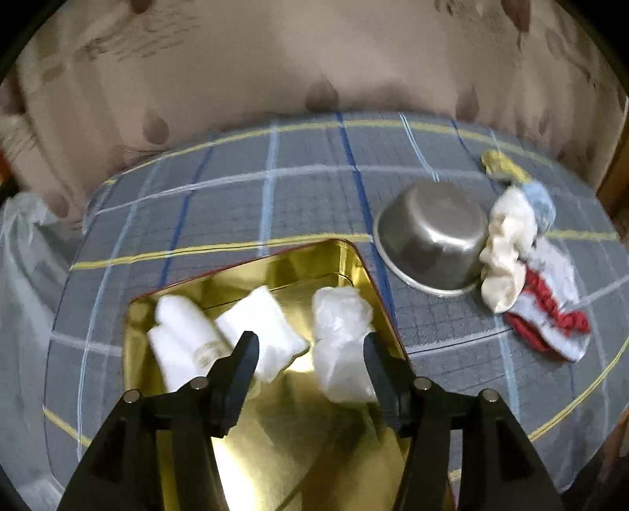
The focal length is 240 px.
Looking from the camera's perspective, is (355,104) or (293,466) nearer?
(293,466)

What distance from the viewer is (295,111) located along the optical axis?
1.042 ft

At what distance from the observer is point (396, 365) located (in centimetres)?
8.6

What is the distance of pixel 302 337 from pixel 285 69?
33.8 cm

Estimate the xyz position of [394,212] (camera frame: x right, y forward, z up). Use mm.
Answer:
(75, 202, 53)

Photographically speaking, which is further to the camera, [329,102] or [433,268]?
[329,102]

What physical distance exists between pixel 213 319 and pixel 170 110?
35.0 centimetres

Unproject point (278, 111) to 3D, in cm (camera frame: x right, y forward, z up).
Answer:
(-4.9, 31.6, 24.9)

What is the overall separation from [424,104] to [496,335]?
0.376 metres

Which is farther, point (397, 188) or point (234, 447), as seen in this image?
point (397, 188)

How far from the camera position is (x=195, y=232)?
0.235 m

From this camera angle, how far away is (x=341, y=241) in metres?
0.156

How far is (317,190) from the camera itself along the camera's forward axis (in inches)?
9.93

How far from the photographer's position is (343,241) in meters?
0.155

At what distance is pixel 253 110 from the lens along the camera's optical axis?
0.308 m

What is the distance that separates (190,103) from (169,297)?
1.052 ft

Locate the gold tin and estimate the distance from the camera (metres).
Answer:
(275, 271), 0.173 metres

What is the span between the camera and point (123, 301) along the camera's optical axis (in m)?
0.198
